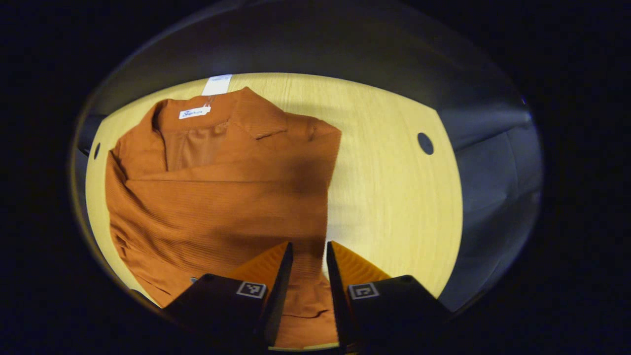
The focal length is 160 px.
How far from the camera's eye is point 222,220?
0.136 metres

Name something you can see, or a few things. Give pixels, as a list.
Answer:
- pale wooden table [394, 197]
- rust-orange shirt [217, 197]

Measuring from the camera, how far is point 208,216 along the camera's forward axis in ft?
0.436
